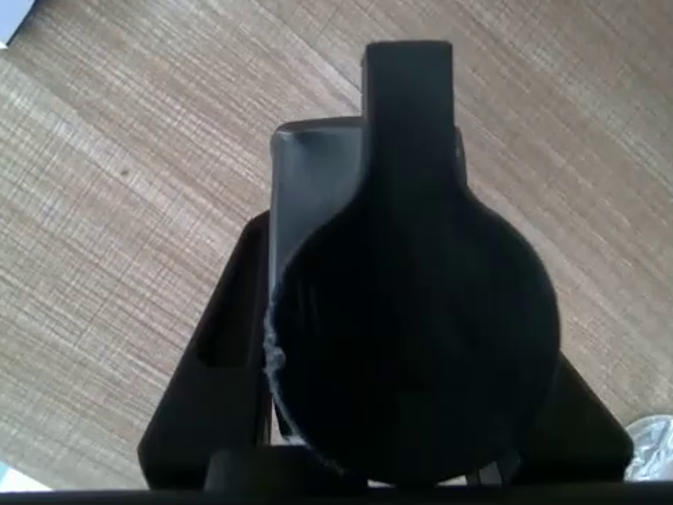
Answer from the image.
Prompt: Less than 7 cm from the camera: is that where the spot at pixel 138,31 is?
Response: No.

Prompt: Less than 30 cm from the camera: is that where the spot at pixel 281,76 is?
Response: Yes.

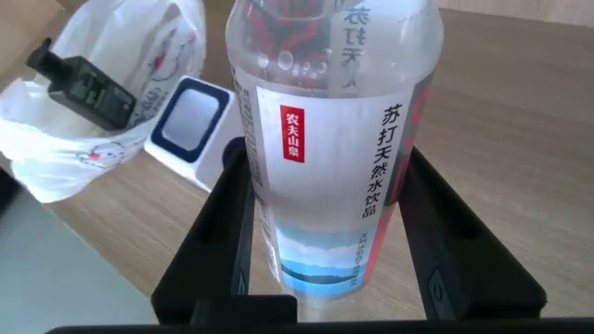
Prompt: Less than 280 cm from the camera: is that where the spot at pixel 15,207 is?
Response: Yes.

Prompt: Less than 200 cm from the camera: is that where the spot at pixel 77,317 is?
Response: Yes.

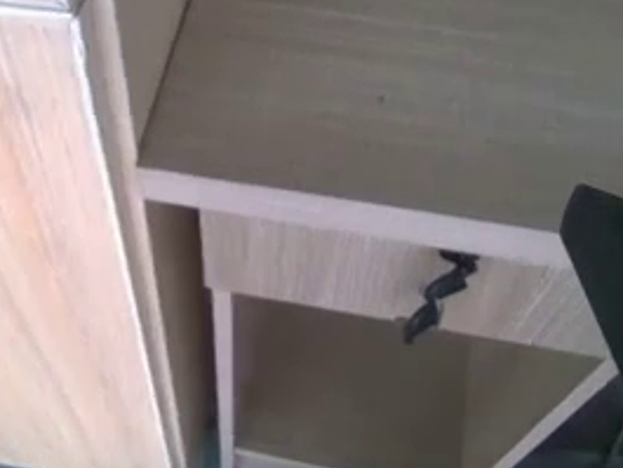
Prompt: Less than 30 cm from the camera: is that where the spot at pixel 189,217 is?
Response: No.

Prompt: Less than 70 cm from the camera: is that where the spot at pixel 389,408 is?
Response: No.

